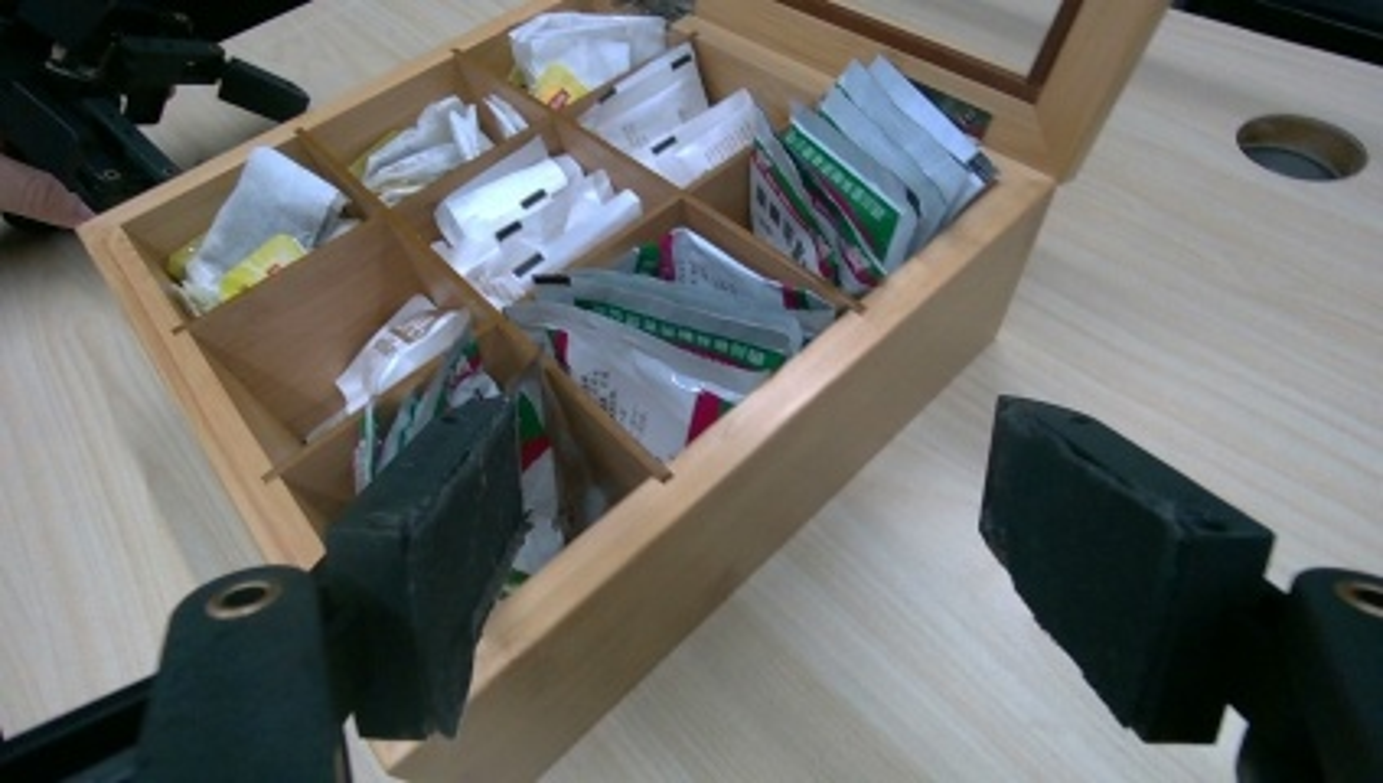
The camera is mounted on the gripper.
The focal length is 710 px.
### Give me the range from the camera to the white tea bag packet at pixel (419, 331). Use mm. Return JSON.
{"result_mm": 221}

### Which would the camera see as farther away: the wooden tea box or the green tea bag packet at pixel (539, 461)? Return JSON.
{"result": "wooden tea box"}

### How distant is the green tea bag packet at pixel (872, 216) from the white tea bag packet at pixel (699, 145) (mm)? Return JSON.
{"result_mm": 84}

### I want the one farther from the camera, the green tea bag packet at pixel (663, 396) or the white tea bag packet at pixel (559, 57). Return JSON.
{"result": "white tea bag packet"}

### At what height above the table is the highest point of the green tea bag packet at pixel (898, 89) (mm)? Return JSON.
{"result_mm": 91}

